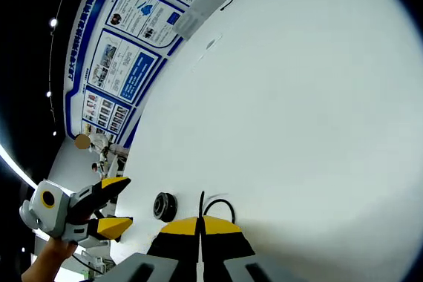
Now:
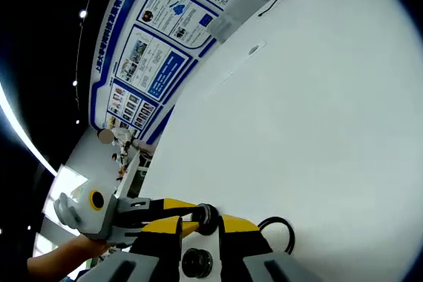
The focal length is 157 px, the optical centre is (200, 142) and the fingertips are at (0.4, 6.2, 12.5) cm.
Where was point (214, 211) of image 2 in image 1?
[171, 199]
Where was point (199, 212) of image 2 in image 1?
[159, 201]
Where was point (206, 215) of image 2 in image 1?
[164, 203]
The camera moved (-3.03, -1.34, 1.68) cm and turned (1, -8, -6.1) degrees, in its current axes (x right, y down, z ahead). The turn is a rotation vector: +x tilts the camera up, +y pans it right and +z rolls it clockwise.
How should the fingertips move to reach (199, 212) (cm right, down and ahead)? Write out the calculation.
In image 1: (159, 201)
Lens distortion: too large to triangulate
Estimated depth: about 19.3 cm
Right of the camera: about -0.2 cm
Down from the camera: about 9.2 cm
Offset = (right, down, depth) - fingertips = (-0.2, 9.2, 19.3) - (0.4, 6.2, 12.5) = (-0.6, 3.0, 6.8) cm
If I closed now, would that point be between the fingertips? no
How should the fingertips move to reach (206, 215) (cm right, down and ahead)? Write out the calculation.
In image 1: (164, 203)
Lens distortion: too large to triangulate
Estimated depth: about 18.2 cm
Right of the camera: about 0.8 cm
Down from the camera: about 9.2 cm
Offset = (right, down, depth) - fingertips = (0.8, 9.2, 18.2) - (0.4, 6.2, 12.5) = (0.4, 3.0, 5.7) cm
If I closed now, would that point be between the fingertips? no
